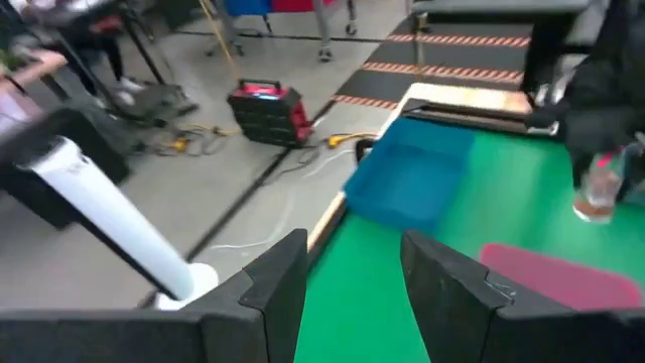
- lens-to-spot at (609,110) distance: 0.32 m
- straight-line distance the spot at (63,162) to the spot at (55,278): 1.40 m
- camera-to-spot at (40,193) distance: 2.06 m
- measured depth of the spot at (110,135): 2.52 m
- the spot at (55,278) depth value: 1.94 m
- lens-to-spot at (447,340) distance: 0.07 m
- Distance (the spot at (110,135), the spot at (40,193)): 0.65 m
